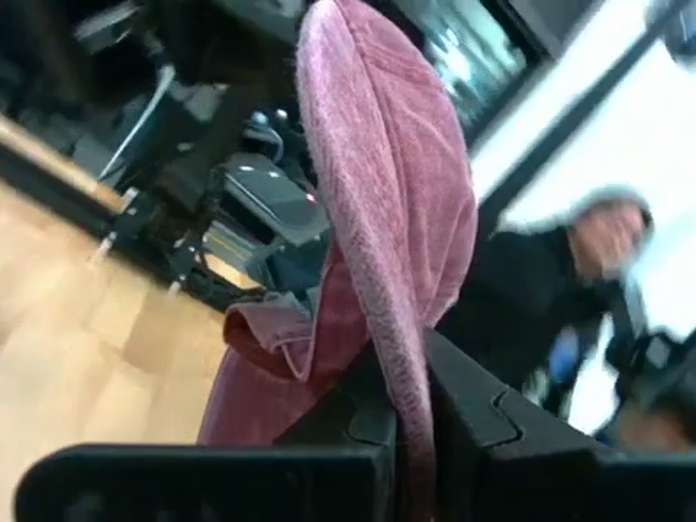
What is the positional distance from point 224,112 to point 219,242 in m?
0.549

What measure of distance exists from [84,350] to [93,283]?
12.0cm

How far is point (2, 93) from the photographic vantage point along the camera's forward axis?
85.68 inches

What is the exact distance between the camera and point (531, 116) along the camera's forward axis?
276.7 cm

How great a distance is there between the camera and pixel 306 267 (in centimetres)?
113.0

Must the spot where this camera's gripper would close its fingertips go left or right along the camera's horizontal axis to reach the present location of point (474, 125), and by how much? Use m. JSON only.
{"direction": "right", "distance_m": 0.770}

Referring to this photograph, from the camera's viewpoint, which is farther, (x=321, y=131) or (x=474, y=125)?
(x=474, y=125)

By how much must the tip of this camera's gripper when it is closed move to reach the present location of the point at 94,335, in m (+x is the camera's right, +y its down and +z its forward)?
(-0.280, 0.060, 0.386)

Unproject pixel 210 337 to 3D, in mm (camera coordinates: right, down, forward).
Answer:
(-194, 108, 659)

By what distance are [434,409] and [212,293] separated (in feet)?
2.273

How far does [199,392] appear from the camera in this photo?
0.547m

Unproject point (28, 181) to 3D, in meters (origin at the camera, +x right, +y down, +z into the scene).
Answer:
(-0.418, -0.103, 0.605)

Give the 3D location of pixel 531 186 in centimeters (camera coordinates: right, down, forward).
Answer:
(26.4, -10.8, 67.7)

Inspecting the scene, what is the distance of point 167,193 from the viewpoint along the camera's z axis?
64.1cm

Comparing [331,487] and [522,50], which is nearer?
[331,487]

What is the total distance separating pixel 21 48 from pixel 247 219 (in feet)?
5.802

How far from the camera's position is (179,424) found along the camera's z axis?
0.484 m

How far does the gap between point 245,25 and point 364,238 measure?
0.538ft

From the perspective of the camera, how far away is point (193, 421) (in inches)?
19.75

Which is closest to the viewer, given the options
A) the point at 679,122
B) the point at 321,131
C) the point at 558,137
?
the point at 321,131

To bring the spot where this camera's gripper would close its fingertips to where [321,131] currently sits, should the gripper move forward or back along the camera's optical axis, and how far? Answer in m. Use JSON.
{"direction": "back", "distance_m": 0.030}

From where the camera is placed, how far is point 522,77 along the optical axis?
2782 millimetres

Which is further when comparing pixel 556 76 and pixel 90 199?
pixel 556 76

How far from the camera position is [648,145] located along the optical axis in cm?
257.2

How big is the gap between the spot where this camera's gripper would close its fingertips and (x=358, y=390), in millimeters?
38

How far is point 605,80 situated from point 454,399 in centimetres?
71.3

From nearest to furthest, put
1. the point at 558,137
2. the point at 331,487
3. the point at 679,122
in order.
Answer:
1. the point at 331,487
2. the point at 558,137
3. the point at 679,122
